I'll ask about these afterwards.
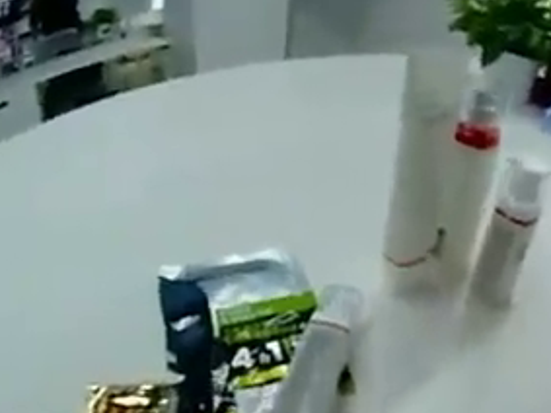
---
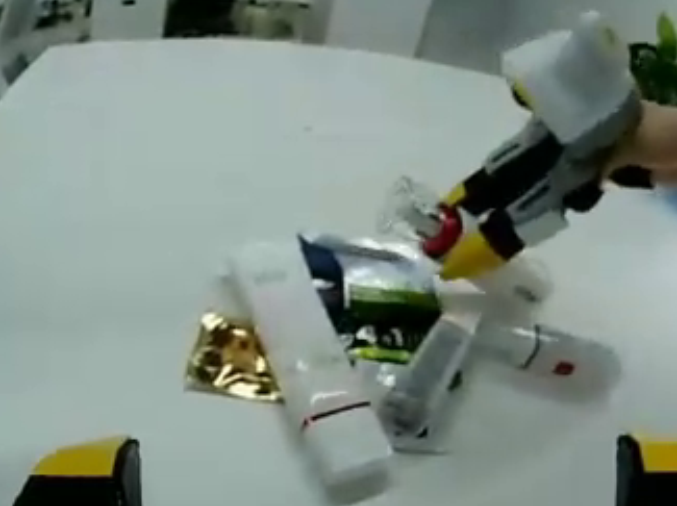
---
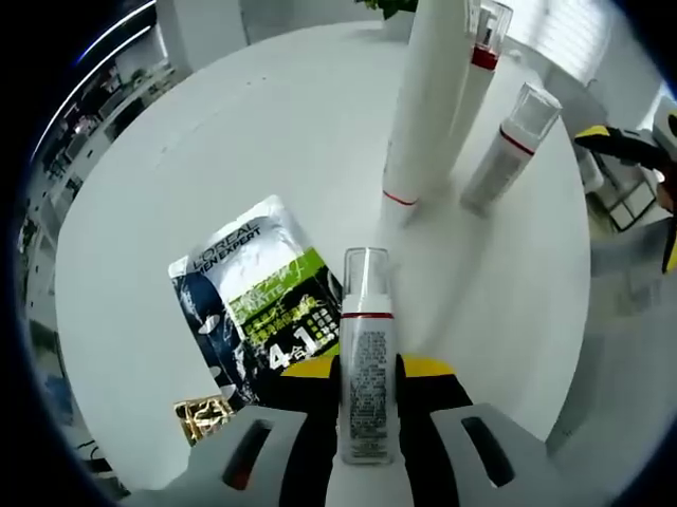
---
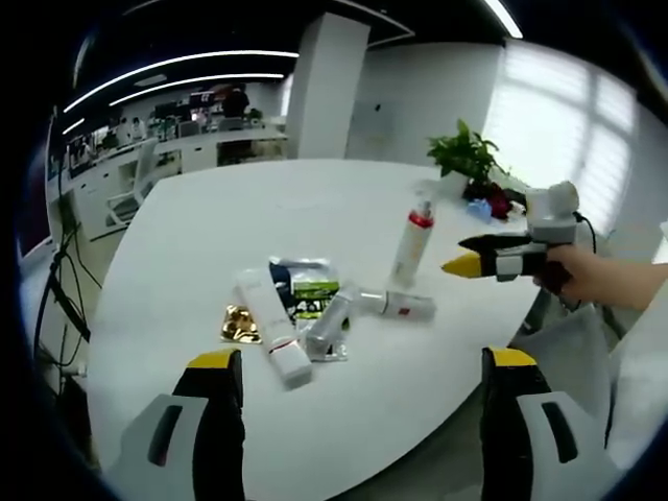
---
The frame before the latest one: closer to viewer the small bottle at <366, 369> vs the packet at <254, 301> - the small bottle
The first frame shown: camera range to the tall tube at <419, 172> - 25.1 centimetres
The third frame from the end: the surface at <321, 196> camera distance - 45.1 centimetres
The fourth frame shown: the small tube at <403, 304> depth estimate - 31.7 centimetres
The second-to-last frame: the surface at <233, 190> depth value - 17.9 centimetres
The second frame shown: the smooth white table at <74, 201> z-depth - 36.7 centimetres
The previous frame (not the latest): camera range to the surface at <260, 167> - 19.0 centimetres
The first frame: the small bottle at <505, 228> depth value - 25.5 centimetres
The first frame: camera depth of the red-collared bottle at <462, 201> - 28.4 centimetres
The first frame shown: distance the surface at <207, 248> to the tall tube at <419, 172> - 20.4 centimetres
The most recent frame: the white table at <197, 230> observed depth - 42.3 centimetres
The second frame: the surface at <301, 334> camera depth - 26.3 centimetres
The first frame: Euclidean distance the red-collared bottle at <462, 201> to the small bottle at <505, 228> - 4.0 centimetres
